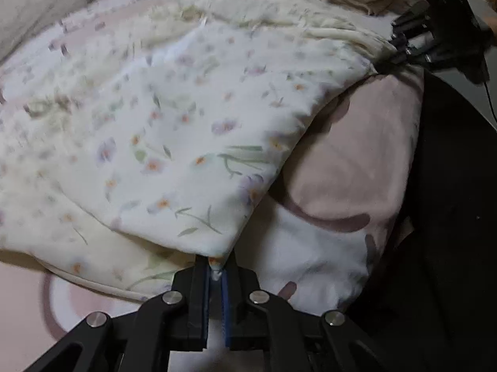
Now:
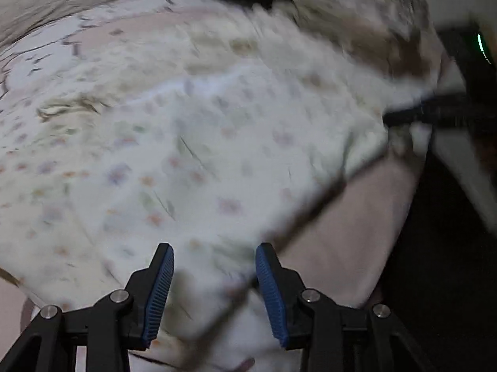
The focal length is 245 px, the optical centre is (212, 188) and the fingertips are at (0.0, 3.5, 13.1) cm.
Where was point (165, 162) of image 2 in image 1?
[149, 118]
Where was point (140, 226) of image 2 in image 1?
[139, 178]
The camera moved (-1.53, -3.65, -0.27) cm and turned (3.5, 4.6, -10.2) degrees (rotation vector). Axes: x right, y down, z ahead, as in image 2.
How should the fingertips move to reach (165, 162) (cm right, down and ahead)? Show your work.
Same point in image 1: (149, 118)
Lens distortion: too large to triangulate
Depth by eye ≈ 20.2 cm
Right of the camera = (x - centre x) × depth / focal length = (165 - 212) × 20.2 / 245 = -3.9 cm
Down from the camera = (y - centre y) × depth / focal length = (162 - 188) × 20.2 / 245 = -2.1 cm
Offset = (right, down, depth) - fingertips = (-3.9, -2.1, 20.2) - (0.0, 3.5, 13.1) = (-3.9, -5.6, 7.1) cm
Between the fingers? no
